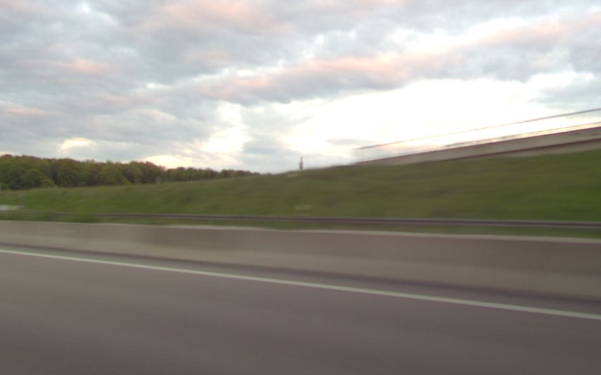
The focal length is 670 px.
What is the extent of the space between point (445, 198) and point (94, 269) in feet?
88.7

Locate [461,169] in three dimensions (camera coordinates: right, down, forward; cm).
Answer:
(1003, -106, 4119)

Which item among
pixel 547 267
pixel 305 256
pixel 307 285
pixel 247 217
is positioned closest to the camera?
pixel 547 267

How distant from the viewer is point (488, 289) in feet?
33.8

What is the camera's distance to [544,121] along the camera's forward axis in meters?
39.3

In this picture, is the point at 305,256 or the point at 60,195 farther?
the point at 60,195

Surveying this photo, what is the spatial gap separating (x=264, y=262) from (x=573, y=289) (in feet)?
22.0

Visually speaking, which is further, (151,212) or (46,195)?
(46,195)

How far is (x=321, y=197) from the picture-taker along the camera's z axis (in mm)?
46789

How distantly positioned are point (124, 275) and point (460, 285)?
22.8 ft

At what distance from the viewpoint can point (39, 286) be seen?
40.7 ft

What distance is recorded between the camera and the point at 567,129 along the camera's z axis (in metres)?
38.5

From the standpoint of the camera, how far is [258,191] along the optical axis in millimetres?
52787

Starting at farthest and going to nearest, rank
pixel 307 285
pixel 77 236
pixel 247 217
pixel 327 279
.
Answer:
pixel 247 217 → pixel 77 236 → pixel 327 279 → pixel 307 285

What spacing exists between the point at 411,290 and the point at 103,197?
62.3 meters

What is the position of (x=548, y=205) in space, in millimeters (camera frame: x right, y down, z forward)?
(12701, 935, 33533)

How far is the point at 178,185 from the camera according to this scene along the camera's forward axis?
62.5 metres

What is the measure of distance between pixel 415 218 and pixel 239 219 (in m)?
15.3

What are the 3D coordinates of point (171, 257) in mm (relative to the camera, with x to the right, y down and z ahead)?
(-3113, 1647, 16647)

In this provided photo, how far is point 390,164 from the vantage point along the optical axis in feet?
155

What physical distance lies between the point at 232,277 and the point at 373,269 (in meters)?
2.90

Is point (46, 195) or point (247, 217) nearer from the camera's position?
point (247, 217)

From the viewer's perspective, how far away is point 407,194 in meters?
41.5
